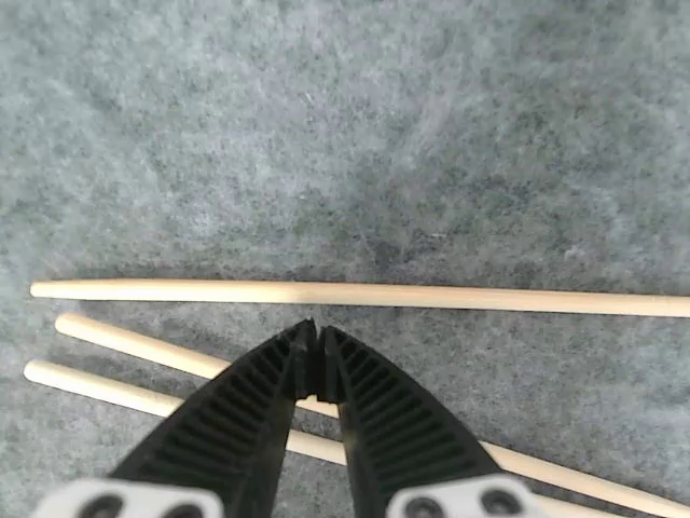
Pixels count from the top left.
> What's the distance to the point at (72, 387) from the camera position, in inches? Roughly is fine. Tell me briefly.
The point at (72, 387) appears at a camera distance of 5 in.
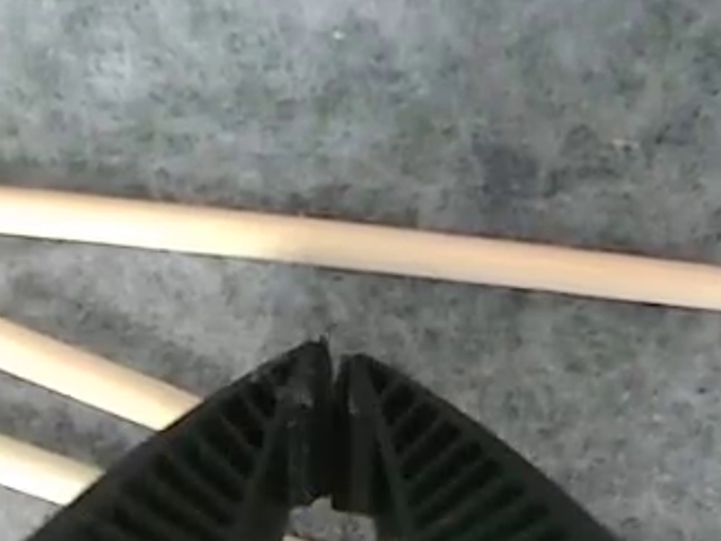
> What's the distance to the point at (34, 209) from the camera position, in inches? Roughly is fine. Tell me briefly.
The point at (34, 209) appears at a camera distance of 5 in.
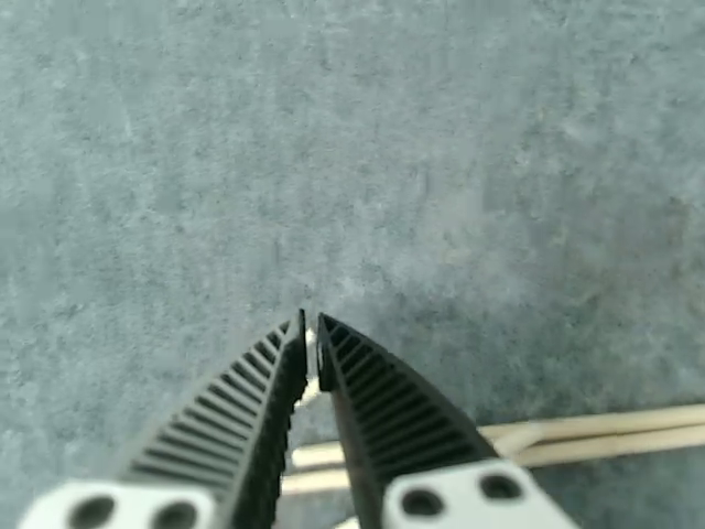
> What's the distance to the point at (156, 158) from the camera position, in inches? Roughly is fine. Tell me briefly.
The point at (156, 158) appears at a camera distance of 9 in.
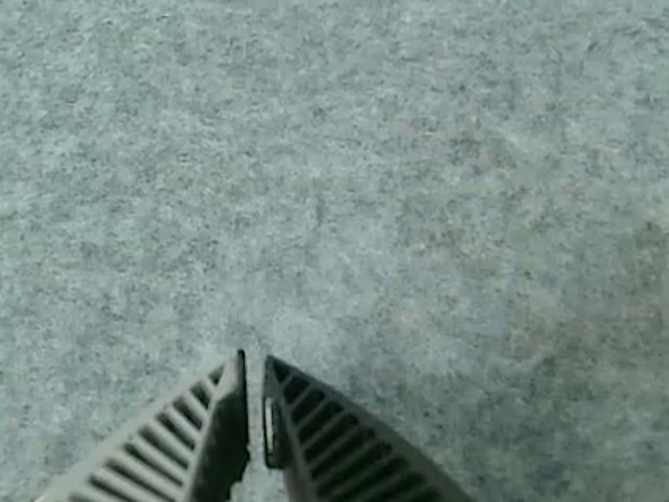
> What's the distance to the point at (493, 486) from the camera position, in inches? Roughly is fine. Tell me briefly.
The point at (493, 486) appears at a camera distance of 7 in.
